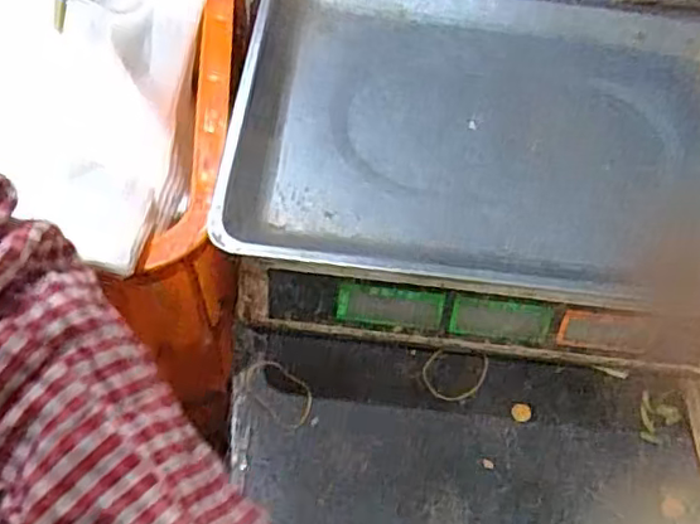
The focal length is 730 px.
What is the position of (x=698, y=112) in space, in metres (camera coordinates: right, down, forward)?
(0.233, -0.099, 0.474)

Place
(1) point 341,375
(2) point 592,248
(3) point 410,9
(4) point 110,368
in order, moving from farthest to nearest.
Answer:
(3) point 410,9
(1) point 341,375
(2) point 592,248
(4) point 110,368

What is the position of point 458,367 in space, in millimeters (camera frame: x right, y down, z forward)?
(74, 71, 478)

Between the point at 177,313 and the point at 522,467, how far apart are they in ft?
0.824

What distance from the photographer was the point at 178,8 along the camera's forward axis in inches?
21.96

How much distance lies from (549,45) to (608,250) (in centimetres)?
17.2

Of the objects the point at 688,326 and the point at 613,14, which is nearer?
the point at 688,326

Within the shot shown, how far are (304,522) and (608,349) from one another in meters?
0.217

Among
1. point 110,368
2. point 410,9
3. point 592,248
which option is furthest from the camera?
point 410,9

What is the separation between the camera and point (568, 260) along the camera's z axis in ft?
1.361

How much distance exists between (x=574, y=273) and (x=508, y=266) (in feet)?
0.130

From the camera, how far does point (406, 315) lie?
45.0 cm

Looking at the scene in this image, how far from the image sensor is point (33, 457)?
0.297 m

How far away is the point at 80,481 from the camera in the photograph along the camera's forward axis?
29.6cm

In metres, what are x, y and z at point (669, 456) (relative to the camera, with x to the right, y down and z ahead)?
(0.204, 0.125, 0.439)

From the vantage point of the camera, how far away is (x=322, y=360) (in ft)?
1.585

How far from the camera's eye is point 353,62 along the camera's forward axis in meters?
0.501

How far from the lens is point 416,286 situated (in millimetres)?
435

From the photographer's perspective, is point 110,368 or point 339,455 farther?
point 339,455

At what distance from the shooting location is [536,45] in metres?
0.516

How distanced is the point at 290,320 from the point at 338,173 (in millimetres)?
97

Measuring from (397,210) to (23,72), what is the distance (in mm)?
291

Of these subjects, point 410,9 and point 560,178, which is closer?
point 560,178
